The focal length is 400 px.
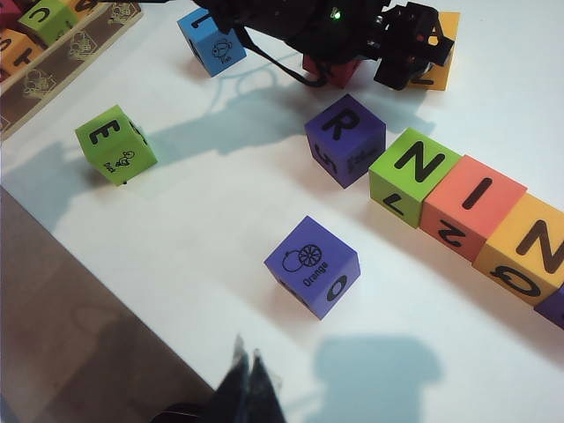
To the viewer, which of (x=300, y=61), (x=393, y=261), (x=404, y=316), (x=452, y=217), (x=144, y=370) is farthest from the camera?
(x=144, y=370)

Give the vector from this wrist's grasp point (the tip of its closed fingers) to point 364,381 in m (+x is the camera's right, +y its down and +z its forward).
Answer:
(0.068, 0.093, 0.211)

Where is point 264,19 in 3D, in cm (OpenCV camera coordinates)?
(-1.5, -13.2, 27.9)

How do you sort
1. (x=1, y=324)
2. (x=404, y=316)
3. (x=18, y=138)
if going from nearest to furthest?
(x=404, y=316)
(x=18, y=138)
(x=1, y=324)

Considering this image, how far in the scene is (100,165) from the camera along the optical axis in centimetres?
40.8

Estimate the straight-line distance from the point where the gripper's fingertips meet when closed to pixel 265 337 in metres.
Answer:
0.251

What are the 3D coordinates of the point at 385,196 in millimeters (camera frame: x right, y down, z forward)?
(85, -12, 346)

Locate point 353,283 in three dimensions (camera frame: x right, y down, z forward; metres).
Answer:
(0.057, 0.062, 0.341)

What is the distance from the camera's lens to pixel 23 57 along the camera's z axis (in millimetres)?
523

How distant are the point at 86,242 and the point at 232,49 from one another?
10.64 inches

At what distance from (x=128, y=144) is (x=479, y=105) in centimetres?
34.9

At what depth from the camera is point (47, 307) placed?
4.232ft

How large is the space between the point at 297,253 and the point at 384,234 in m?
0.091

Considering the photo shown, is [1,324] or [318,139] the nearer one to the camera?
[318,139]

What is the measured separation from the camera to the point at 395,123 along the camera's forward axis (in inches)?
15.83

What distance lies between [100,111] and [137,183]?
133 mm

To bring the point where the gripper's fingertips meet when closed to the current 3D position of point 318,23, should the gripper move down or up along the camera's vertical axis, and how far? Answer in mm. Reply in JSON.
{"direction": "up", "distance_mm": 168}

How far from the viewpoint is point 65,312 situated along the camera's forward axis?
1268 mm

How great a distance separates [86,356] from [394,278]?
1.154 metres

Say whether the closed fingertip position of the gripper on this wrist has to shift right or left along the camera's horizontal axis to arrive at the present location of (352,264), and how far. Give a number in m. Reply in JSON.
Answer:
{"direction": "right", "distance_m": 0.059}

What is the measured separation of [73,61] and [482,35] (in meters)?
0.497

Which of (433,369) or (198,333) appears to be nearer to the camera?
(433,369)

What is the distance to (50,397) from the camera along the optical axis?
1.160 m

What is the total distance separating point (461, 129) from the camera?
0.383 meters

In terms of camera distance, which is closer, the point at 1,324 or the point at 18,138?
the point at 18,138

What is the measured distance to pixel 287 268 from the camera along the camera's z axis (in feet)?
1.000

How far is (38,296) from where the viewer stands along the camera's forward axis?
131.7cm
